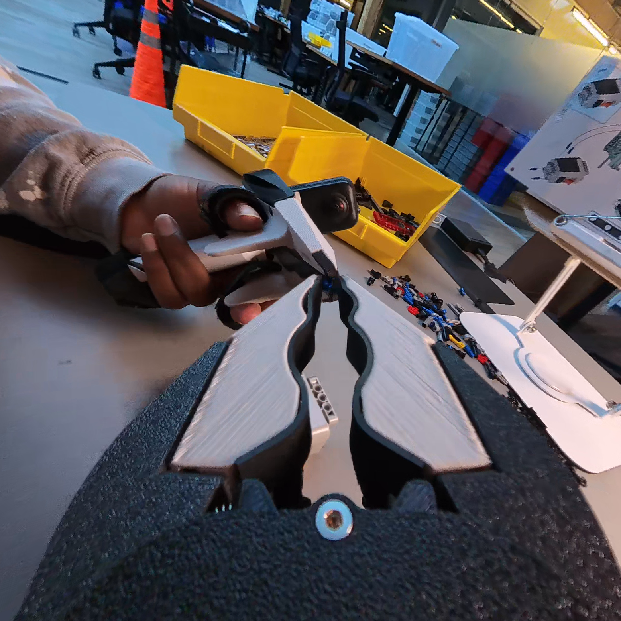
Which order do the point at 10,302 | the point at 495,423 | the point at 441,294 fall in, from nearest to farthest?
1. the point at 495,423
2. the point at 10,302
3. the point at 441,294

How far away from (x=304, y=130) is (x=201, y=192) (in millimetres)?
338

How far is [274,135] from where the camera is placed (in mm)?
740

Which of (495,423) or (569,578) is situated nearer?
(569,578)

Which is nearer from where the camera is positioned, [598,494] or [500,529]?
[500,529]

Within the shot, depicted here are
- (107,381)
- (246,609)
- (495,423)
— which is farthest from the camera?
(107,381)

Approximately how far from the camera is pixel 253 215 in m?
0.19

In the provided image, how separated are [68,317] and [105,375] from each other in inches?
2.35

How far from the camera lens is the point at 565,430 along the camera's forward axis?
322 mm

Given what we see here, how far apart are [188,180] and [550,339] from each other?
542mm

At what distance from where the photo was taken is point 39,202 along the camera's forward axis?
0.26 m

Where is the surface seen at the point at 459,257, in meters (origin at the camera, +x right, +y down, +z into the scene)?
(0.300, -0.107, 0.613)

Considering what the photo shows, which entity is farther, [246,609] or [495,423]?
[495,423]

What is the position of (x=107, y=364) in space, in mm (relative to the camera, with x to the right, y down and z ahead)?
(-134, 36, 229)

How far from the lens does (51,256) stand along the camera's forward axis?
0.28m

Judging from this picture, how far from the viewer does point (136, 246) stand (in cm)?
25.4

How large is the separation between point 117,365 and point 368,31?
20.546 feet

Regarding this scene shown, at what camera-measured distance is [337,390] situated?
273 millimetres

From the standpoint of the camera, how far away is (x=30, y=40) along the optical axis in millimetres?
2804

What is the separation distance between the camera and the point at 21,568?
14.7 cm

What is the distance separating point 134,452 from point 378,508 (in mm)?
189

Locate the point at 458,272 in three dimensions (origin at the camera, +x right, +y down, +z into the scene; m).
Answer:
(0.266, -0.068, 0.548)

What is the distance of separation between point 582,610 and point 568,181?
0.41 m
